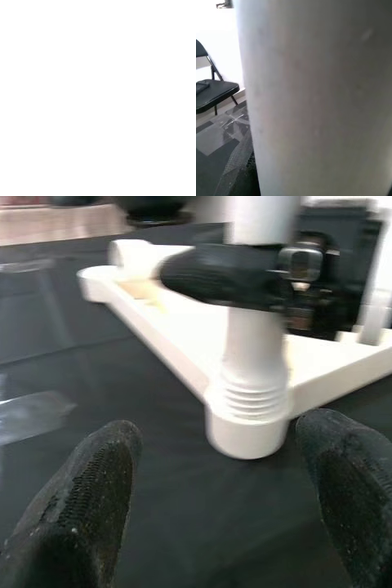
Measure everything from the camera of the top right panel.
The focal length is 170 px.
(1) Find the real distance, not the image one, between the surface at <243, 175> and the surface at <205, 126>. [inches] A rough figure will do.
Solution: Estimated: 12 inches.
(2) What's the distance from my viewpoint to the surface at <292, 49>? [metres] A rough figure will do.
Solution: Estimated at 0.04 metres.
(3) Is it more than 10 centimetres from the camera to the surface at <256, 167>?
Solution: Nope.
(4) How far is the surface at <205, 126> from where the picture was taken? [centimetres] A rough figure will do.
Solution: Close to 32 centimetres.
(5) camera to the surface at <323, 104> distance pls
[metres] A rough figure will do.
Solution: About 0.05 metres.
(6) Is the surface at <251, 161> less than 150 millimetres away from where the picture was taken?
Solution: Yep.
